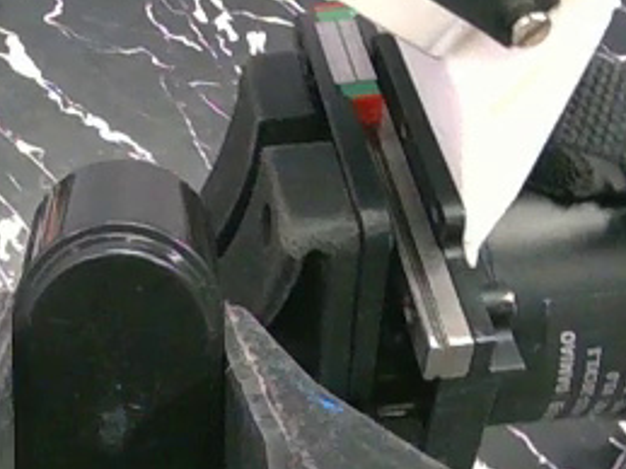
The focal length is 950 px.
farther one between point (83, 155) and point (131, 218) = Point (83, 155).
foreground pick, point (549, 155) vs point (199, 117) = Point (549, 155).
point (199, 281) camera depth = 12 centimeters.
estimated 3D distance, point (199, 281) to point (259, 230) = 5 centimeters.
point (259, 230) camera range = 17 centimeters.
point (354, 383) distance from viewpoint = 18 centimeters.
